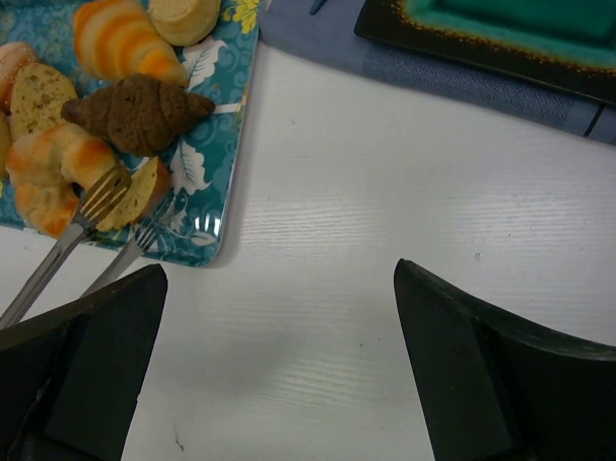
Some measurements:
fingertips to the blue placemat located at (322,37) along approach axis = 9.5 in
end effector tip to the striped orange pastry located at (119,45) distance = 12.3 in
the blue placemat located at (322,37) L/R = right
